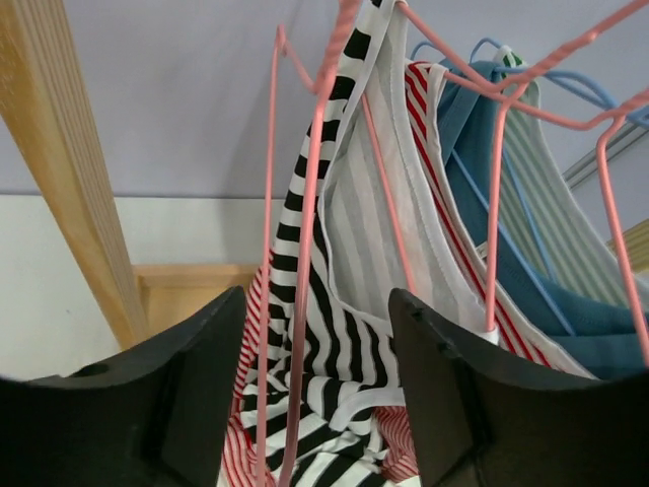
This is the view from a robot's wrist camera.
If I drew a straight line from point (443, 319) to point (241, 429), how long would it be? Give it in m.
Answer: Close to 0.422 m.
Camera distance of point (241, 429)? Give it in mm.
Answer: 461 mm, roughly.
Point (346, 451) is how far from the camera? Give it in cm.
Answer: Maybe 46.1 cm.
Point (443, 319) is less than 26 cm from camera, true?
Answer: yes
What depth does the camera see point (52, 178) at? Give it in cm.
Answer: That's 16.3 cm.
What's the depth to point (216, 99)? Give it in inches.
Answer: Around 19.3 in.
